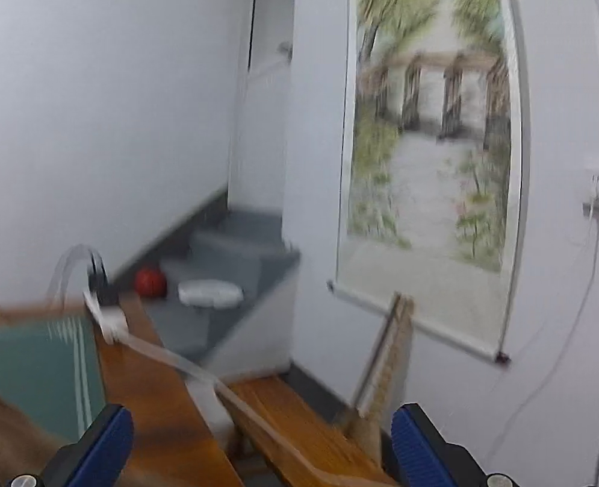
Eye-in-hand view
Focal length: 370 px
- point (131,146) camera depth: 2.04 m
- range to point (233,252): 1.85 m
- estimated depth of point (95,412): 0.38 m
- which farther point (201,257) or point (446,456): Point (201,257)
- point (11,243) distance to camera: 1.68 m
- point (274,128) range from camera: 2.04 m
